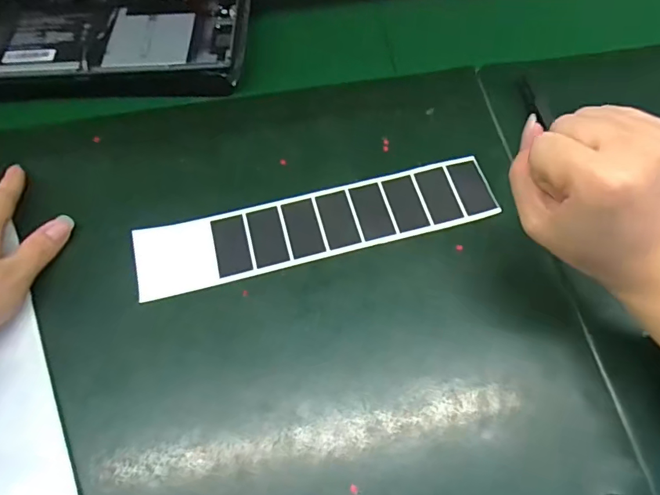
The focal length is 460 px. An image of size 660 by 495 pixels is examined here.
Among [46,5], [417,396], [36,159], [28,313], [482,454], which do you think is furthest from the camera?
[46,5]

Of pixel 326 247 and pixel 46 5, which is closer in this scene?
pixel 326 247

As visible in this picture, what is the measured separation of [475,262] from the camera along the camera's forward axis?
1.075 ft

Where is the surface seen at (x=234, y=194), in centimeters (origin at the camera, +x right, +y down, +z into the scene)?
(-7.3, -4.0, 37.4)

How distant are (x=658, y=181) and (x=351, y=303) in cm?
19.3

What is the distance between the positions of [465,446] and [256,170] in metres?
0.257

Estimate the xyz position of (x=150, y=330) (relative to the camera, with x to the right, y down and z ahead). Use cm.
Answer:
(-11.9, 5.7, 31.8)

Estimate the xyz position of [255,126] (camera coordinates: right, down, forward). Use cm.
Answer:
(-5.9, -9.9, 39.6)

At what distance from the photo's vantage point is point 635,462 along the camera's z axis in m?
0.256

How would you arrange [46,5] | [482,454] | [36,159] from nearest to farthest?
[482,454], [36,159], [46,5]

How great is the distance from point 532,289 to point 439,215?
3.43 inches

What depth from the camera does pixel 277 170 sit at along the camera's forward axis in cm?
38.0

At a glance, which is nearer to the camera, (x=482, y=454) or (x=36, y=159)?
(x=482, y=454)

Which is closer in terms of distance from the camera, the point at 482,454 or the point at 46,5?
the point at 482,454

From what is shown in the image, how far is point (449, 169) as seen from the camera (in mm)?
368

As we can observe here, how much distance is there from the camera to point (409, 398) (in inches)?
11.37

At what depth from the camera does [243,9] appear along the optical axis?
1.541 feet

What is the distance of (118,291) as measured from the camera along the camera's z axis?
1.087 ft

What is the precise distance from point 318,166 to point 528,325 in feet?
0.658

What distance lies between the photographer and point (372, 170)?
1.235 feet

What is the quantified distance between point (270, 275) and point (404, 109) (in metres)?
0.189

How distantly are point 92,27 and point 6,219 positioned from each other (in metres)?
0.208

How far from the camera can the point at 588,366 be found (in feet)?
0.936
